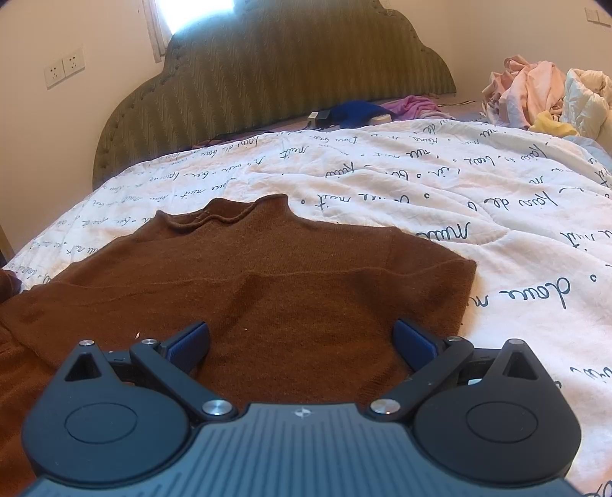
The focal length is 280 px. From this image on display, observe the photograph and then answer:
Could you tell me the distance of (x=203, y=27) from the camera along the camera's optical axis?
736 millimetres

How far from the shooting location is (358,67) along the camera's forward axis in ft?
3.543

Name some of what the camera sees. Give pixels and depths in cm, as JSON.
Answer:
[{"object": "blue cloth", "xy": [355, 111], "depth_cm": 77.4}, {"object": "green headboard", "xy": [275, 77], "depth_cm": 94.9}, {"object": "brown sweater", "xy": [244, 290], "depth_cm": 17.4}, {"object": "purple cloth", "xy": [413, 104], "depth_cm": 72.0}, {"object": "white quilt", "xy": [439, 199], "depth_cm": 22.5}]

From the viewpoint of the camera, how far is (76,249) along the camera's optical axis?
0.303 meters

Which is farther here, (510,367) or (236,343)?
(236,343)

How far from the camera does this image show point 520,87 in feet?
1.394

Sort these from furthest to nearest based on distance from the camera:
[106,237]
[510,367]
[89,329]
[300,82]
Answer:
[300,82] → [106,237] → [89,329] → [510,367]

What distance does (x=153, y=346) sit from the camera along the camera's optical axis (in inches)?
3.46

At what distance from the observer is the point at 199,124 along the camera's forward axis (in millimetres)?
900

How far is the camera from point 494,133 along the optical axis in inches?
11.90

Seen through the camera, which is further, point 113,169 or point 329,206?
point 113,169

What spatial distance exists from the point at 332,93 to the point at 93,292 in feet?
3.927

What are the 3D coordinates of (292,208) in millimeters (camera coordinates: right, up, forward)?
(-11, 49, 272)

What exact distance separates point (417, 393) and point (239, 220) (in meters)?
0.239

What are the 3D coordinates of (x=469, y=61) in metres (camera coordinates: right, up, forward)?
(1.024, 1.221, 1.226)

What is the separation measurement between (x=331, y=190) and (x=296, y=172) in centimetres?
7.5

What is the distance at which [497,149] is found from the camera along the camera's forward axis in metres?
0.292

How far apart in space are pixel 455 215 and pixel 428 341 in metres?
0.143
